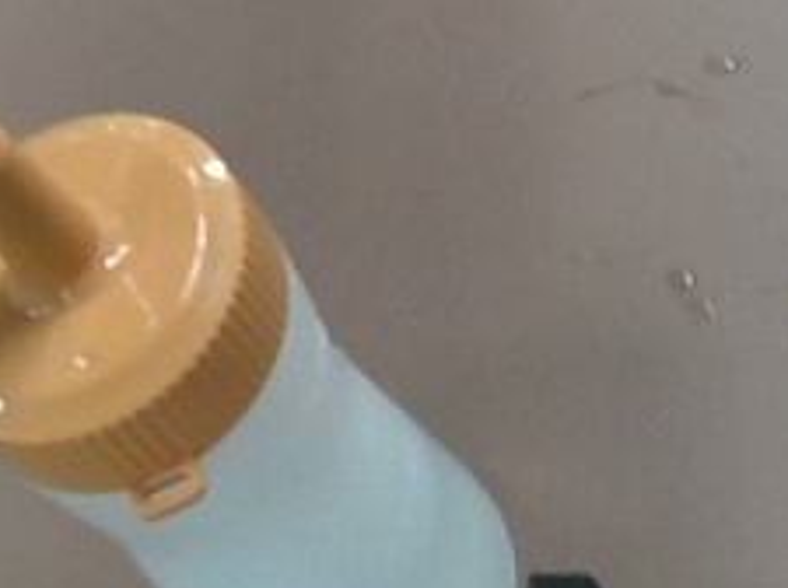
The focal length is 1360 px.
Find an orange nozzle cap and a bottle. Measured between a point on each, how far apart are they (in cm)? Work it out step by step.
Orange nozzle cap: pixel (47, 239), depth ≈ 17.9 cm
Bottle: pixel (117, 320), depth ≈ 18.0 cm
Offset across the image ≈ 1.4 cm
Depth offset = 18.0 − 17.9 = 0.1 cm
Distance = √(offset across the image² + depth offset²) = √(1.4² + 0.1²) = 1.4 cm
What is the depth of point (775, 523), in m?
0.288
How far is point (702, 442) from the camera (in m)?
0.303
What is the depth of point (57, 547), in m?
0.346
